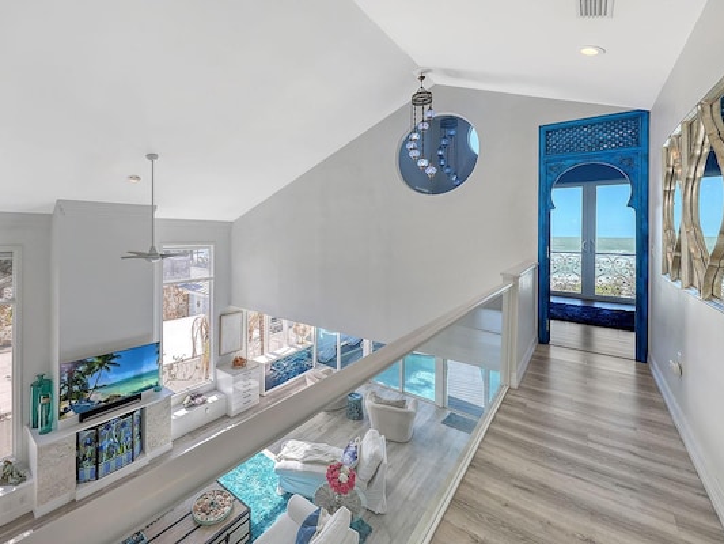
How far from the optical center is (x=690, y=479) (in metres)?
2.21

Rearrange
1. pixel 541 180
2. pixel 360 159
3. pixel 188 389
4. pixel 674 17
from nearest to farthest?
pixel 674 17
pixel 541 180
pixel 360 159
pixel 188 389

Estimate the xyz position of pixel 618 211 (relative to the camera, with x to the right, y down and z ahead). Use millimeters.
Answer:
(3596, -854, 5512)

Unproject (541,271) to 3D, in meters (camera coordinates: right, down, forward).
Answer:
(2.07, -0.01, 4.49)

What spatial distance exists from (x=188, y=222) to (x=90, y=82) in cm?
418

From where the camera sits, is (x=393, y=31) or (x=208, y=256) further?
(x=208, y=256)

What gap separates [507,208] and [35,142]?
5226mm

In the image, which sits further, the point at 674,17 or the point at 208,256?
the point at 208,256

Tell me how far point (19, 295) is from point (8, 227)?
955 millimetres

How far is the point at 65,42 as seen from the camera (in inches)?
103

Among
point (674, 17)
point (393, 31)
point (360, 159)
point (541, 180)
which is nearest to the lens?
point (674, 17)

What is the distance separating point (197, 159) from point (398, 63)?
283 centimetres

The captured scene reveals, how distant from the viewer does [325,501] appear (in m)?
1.06

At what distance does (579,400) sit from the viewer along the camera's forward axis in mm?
3142

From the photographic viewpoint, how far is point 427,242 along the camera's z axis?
538 cm

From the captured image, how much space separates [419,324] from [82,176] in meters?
4.85

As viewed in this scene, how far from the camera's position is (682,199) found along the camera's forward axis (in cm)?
257

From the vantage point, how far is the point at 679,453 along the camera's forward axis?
2.45m

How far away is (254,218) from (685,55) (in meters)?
6.46

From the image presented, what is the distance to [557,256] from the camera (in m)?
5.94

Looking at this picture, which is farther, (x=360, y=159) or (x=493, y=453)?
(x=360, y=159)

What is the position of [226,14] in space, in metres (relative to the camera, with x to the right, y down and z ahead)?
(-1.11, -2.10, 2.95)

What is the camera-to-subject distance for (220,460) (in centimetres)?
72
